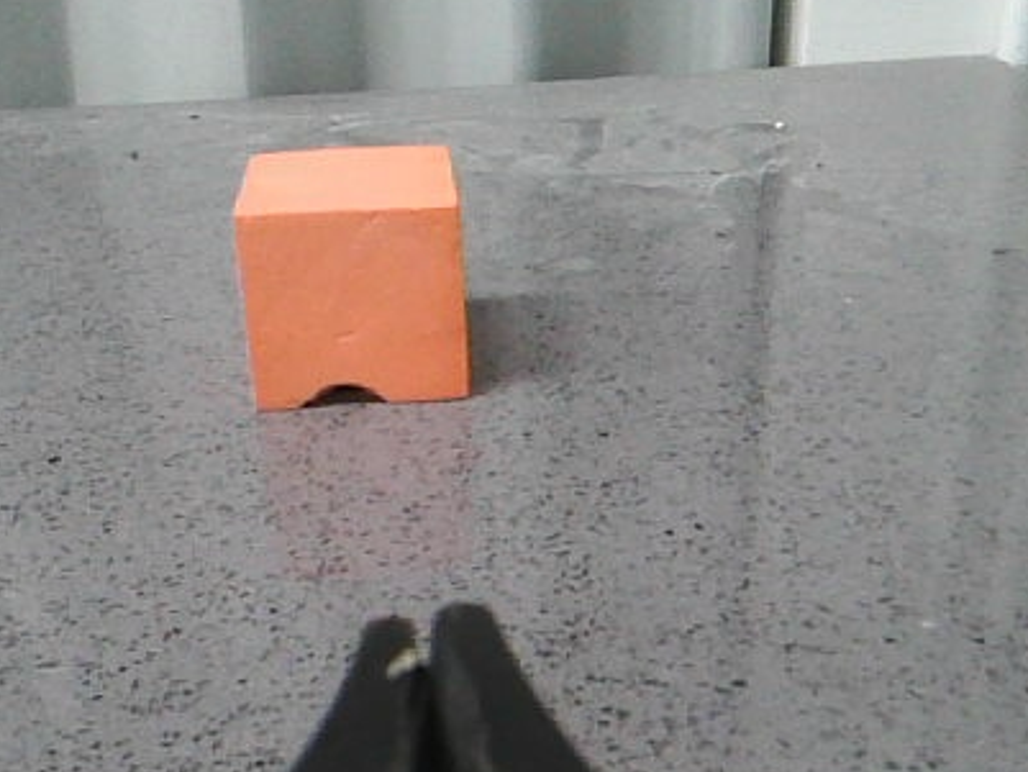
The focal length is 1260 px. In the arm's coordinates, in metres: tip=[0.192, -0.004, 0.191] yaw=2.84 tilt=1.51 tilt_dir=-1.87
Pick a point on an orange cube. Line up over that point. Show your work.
Orange cube: pixel (349, 273)
Where the gripper would land: below the image
Gap right in the image ~ -0.028 m
Gap up in the image ~ 0.234 m
Image right, in the arm's axes = (cos(yaw), sin(yaw)) = (cos(2.84), sin(2.84)) = (-0.955, 0.297)
Image up, in the arm's axes = (-sin(yaw), cos(yaw)) = (-0.297, -0.955)
Move = gap right * image right + gap up * image up = -0.028 * (-0.955, 0.297) + 0.234 * (-0.297, -0.955) = (-0.043, -0.232) m
New position = tip + move = (0.192, -0.004) + (-0.043, -0.232) = (0.149, -0.236) m
Distance to move = sqrt((-0.043)**2 + (-0.232)**2) = 0.236 m
Lined up before moving (within 0.02 m)? 0.236 >= 0.02, so no
